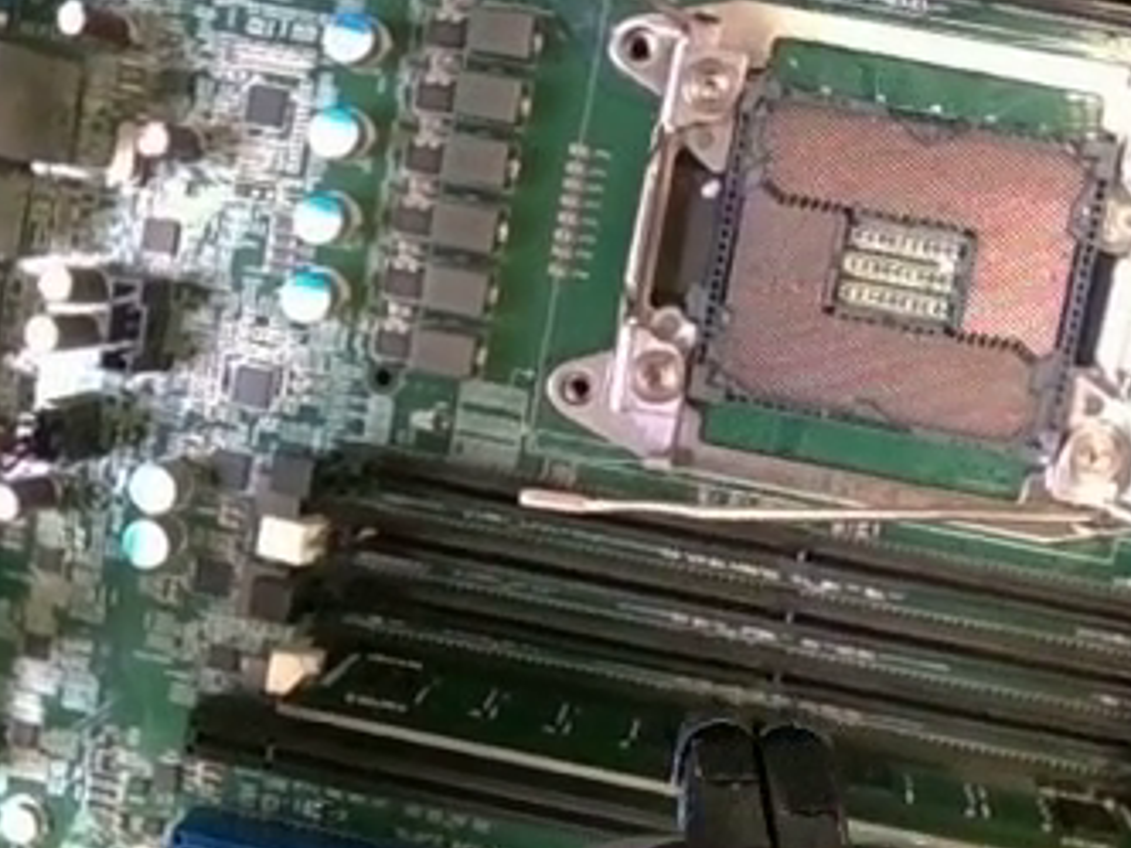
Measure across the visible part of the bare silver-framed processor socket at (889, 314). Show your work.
Actual size ≈ 7.5 cm
Edge pixels: (857, 495), (939, 32)
Size in the image = √((939 - 857)² + (495 - 32)²) = 470 px
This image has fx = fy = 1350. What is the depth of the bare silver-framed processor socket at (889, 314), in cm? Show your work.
Distance from the camera = focal length · actual size / size in the image = 1350 · 7.5 / 470 = 21.5 cm
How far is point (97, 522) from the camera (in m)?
0.228
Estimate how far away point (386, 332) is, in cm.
22.0
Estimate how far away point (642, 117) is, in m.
0.216
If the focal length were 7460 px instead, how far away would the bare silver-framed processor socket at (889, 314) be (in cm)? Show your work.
Distance from the camera = focal length · actual size / size in the image = 7460 · 7.5 / 470 = 119.0 cm
